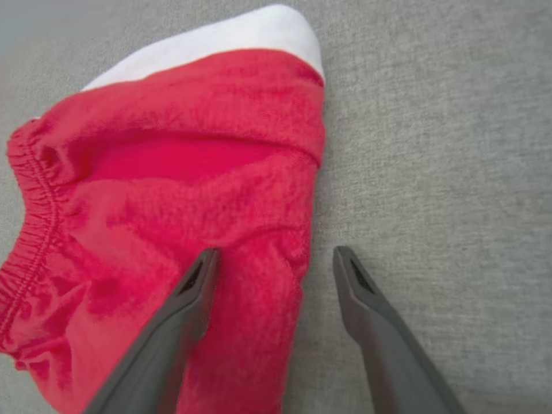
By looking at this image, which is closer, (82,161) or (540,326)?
(540,326)

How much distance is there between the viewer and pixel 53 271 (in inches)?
5.21

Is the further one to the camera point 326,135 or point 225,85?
point 326,135

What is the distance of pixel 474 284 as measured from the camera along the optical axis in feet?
0.299

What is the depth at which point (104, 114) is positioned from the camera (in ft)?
0.358

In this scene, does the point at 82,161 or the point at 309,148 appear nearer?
the point at 309,148

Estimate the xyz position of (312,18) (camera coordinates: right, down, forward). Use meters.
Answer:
(0.018, -0.094, 0.140)

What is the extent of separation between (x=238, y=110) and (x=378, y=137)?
0.055 m

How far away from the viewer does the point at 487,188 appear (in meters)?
0.095

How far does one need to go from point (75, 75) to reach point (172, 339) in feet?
0.843

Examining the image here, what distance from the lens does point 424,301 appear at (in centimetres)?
9.6

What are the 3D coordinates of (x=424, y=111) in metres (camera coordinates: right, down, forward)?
(0.056, -0.036, 0.108)

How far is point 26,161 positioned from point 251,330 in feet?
0.425

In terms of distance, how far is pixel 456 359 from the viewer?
0.293 feet

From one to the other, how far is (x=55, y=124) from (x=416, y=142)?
152 mm

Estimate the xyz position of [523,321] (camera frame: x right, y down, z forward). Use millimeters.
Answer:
(74, 34, 85)

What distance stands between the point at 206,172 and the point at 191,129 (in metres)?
0.018

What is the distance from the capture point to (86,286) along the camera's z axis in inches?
4.89

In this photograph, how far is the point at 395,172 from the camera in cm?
10.7

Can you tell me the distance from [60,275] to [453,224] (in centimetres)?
16.8

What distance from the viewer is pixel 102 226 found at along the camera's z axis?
0.117 meters
